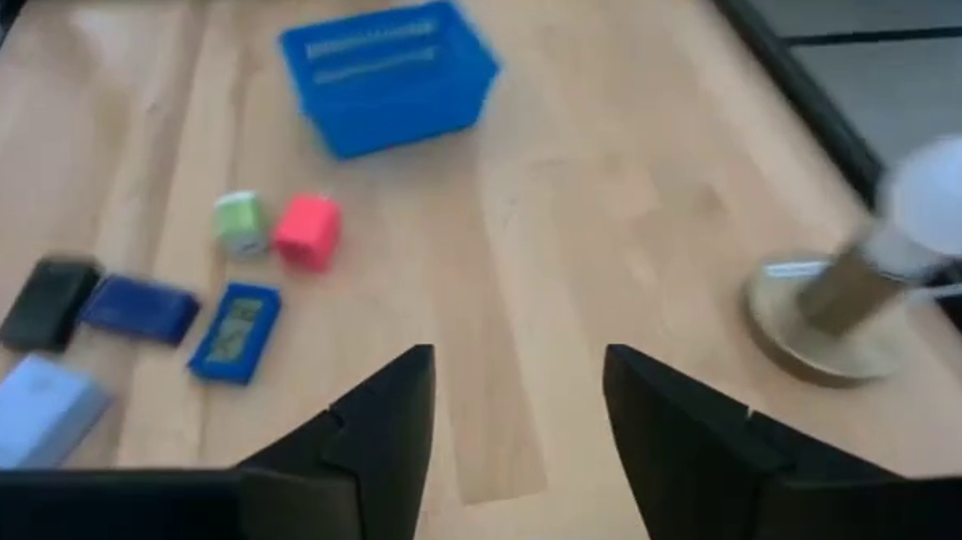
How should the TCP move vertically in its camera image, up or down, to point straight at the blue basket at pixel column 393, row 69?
The gripper should go up.
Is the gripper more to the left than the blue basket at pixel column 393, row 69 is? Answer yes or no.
No.
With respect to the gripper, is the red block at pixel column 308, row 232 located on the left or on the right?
Should be left.
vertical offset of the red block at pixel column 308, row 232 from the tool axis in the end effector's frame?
Shift 1.4 inches down.
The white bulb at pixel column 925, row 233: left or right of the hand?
For the white bulb at pixel column 925, row 233, it's right.
